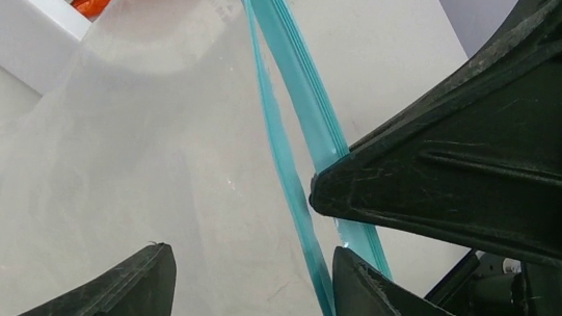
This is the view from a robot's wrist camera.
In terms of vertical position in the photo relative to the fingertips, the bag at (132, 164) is further up.
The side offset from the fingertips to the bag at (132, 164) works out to 10.6 centimeters to the left.
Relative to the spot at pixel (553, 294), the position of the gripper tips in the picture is higher.
